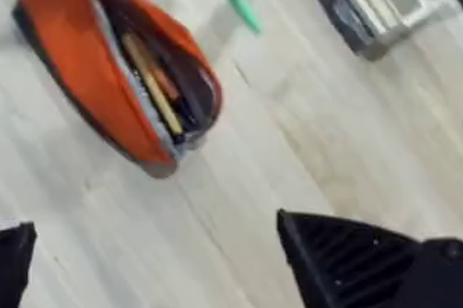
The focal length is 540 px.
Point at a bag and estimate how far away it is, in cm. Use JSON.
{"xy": [123, 56], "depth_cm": 50.3}
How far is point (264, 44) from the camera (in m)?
0.622
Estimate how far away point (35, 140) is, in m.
0.531
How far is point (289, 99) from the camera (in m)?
0.613
